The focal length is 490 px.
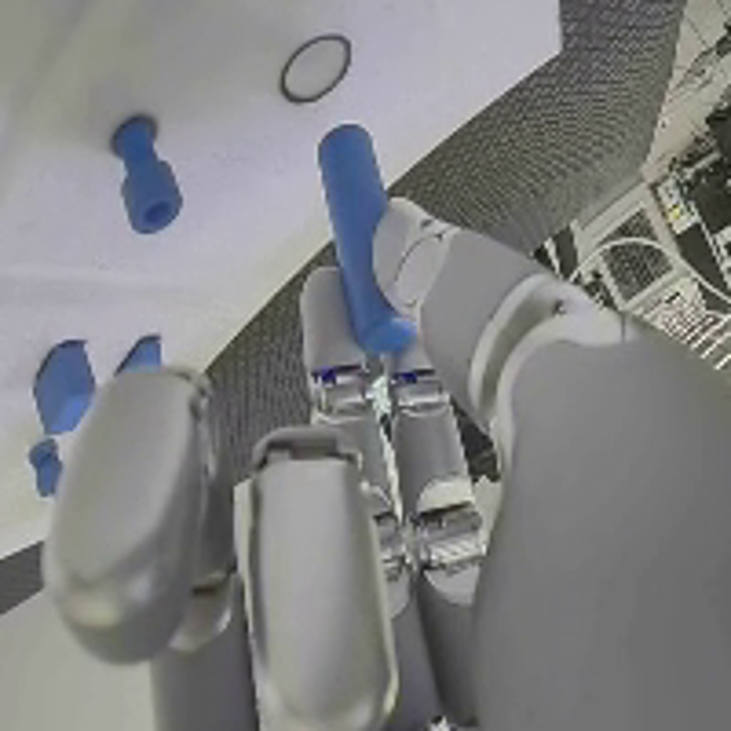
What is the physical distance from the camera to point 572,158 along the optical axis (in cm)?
34.2

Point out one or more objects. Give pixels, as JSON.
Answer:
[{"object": "slim blue peg", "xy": [356, 232]}]

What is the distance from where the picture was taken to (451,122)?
0.660 ft

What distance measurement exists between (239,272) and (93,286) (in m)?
0.07

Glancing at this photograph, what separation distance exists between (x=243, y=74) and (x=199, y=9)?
2.3 cm

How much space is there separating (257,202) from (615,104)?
0.26 metres

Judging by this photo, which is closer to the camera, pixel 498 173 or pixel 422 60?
pixel 422 60

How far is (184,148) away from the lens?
0.13 m

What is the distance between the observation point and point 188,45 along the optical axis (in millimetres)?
103

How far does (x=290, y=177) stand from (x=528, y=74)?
0.380 feet

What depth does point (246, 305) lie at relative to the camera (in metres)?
0.23

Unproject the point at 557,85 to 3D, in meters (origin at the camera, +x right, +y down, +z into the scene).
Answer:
(0.091, -0.119, 0.228)

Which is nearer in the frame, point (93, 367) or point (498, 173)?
point (93, 367)

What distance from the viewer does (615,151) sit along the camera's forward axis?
1.290 ft

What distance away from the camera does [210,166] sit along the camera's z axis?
141 millimetres

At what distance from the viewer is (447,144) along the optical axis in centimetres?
22.5

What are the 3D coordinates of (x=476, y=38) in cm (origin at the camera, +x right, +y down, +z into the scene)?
(3.4, -9.4, 16.0)
